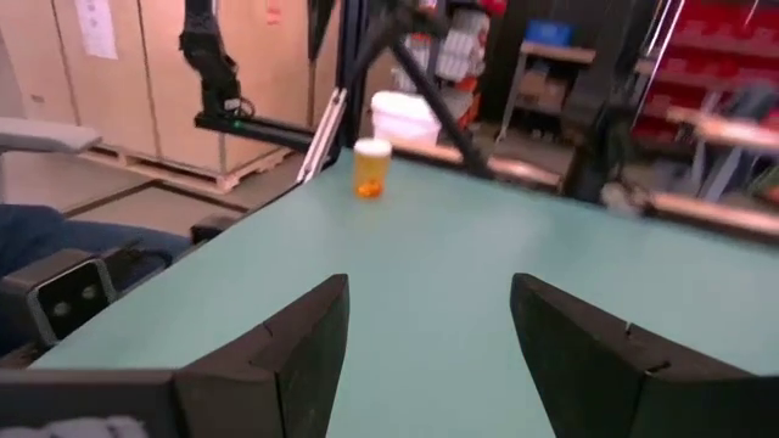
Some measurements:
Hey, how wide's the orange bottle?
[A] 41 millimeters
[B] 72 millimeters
[A]

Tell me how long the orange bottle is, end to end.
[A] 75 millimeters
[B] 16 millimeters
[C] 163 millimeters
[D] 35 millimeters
[A]

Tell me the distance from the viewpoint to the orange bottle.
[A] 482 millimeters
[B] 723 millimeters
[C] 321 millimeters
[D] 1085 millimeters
[A]

